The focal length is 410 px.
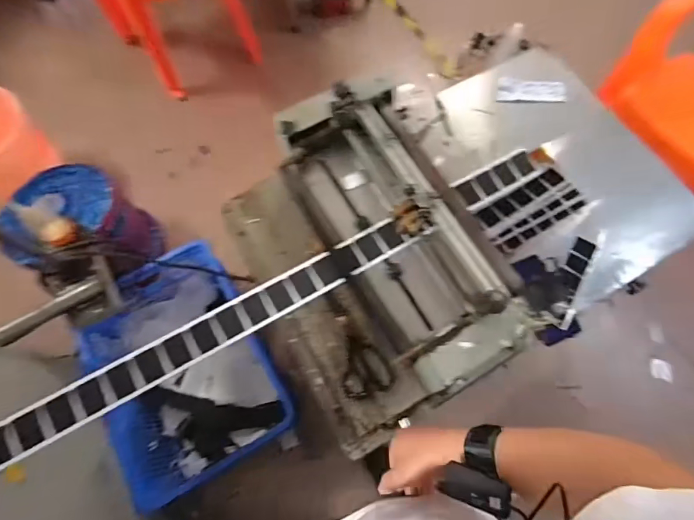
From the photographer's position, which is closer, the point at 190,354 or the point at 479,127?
the point at 190,354

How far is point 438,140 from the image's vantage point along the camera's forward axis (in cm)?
89.4

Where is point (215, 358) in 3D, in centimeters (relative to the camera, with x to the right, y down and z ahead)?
(-39.5, 29.9, 128.0)

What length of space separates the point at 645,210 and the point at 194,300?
4.036 feet

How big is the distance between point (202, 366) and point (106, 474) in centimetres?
36.1

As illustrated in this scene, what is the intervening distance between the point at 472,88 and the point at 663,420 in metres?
1.213

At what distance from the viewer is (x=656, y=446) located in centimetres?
130.3

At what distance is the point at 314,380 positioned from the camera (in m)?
0.739

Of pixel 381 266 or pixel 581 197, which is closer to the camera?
pixel 381 266

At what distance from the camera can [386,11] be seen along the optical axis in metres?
1.763

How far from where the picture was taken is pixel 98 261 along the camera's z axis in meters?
1.037

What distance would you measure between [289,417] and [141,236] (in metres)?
0.761

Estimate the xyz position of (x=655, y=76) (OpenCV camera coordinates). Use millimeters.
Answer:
(1006, -600, 1289)

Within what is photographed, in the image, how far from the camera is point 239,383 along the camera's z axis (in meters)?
1.277

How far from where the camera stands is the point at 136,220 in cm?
136.2

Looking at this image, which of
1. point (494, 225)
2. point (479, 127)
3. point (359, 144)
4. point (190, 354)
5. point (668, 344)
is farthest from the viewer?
point (668, 344)

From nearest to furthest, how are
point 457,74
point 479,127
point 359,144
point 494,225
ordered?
point 359,144
point 494,225
point 479,127
point 457,74

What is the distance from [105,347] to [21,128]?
0.824m

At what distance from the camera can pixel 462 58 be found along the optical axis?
141.9 cm

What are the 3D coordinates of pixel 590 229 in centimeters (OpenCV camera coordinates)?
(49.8, -6.1, 81.4)

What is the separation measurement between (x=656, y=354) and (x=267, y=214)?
51.48 inches

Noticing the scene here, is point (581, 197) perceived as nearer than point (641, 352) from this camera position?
Yes

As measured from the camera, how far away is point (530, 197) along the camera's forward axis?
79.2 cm
